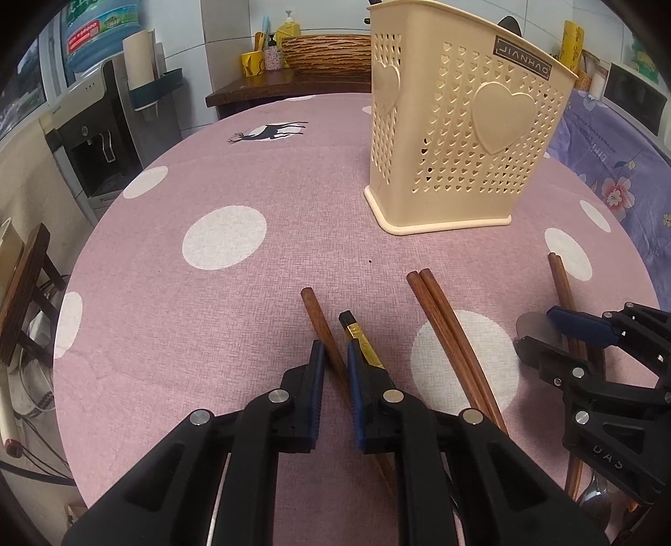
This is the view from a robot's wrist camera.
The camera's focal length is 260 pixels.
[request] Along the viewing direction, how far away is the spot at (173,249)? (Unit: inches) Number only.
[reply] 6.8
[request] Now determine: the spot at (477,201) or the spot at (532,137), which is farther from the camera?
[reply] spot at (477,201)
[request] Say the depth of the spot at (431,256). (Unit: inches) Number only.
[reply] 6.6
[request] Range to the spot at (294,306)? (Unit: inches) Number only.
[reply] 5.7
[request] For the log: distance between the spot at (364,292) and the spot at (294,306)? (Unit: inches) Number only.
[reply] 1.6
